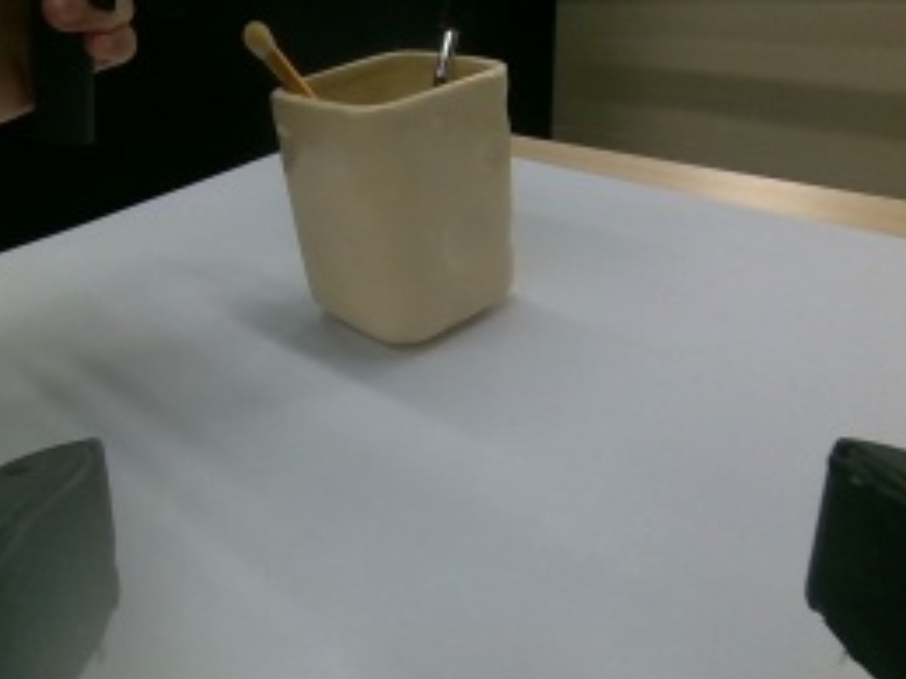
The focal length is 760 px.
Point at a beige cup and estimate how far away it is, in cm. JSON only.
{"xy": [397, 141], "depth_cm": 29.3}
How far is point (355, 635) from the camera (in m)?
0.223
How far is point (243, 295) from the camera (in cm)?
42.3
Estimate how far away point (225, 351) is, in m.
0.373
